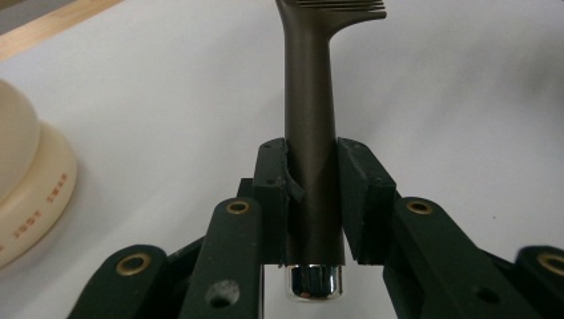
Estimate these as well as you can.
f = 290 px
> Does the gap between the lens and the surface at 314,45 exceed 7.9 cm?
Yes.
> Does the gap between the lens and the surface at 33,174 exceed 6 cm?
Yes.
> Does the gap between the lens and the surface at 330,251 exceed 10 cm?
No.
